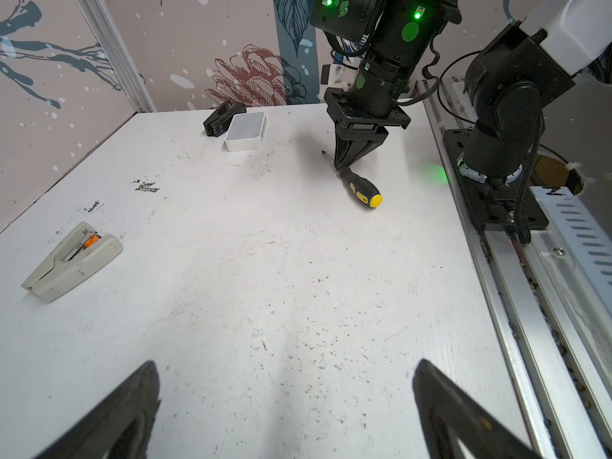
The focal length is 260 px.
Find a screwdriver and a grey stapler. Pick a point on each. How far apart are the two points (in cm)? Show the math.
Screwdriver: pixel (363, 188), depth ≈ 34.6 cm
Grey stapler: pixel (85, 251), depth ≈ 33.5 cm
Offset in the image plane ≈ 37.4 cm
Depth offset = 34.6 - 33.5 = 1.1 cm
Total distance = sqrt(offset in the image plane^2 + depth offset^2) = sqrt(37.4^2 + 1.1^2) = 37.4 cm
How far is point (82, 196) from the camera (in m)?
0.47
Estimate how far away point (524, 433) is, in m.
0.18
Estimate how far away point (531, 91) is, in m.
0.23
